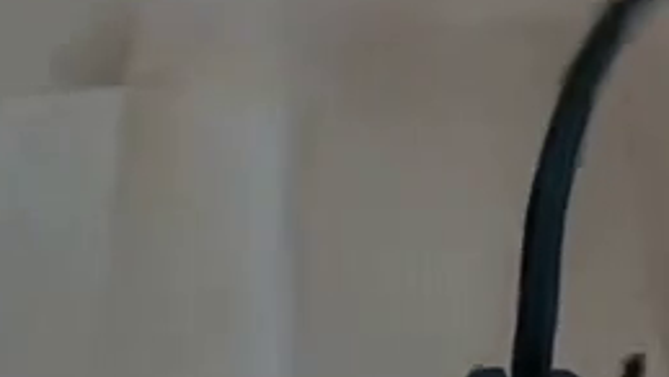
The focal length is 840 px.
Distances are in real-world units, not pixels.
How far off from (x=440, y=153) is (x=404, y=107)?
17 millimetres

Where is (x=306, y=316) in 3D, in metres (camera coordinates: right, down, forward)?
(-0.006, 0.030, 0.195)

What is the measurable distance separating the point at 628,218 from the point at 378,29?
85 millimetres

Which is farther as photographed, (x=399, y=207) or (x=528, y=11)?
(x=528, y=11)

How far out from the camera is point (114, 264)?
0.21 m

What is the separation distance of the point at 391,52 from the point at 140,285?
0.09 meters

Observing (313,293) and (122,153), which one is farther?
(122,153)

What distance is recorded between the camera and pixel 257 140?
0.22 meters

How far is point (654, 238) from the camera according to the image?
0.19 meters

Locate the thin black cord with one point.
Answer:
(551, 213)

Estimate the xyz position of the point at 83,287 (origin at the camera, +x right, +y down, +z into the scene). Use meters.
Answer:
(-0.059, 0.024, 0.208)

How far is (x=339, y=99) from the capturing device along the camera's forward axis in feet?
0.73

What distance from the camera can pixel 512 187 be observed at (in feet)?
0.67

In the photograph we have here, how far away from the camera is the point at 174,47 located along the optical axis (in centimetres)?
23.9

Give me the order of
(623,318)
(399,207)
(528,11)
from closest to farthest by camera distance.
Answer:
1. (623,318)
2. (399,207)
3. (528,11)

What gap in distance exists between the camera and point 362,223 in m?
0.20

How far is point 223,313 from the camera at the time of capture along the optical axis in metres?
0.20

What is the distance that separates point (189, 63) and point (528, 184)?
97 millimetres
